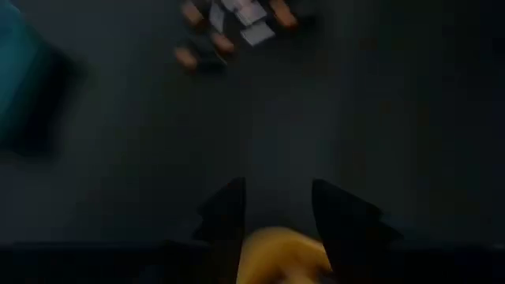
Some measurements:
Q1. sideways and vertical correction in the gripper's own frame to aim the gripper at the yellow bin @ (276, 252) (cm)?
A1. right 0.7 centimeters, down 8.8 centimeters

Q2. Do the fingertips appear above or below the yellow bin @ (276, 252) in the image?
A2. above

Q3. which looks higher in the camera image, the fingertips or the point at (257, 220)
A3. the fingertips

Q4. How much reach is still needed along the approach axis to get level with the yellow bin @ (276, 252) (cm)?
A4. 5.7 centimeters

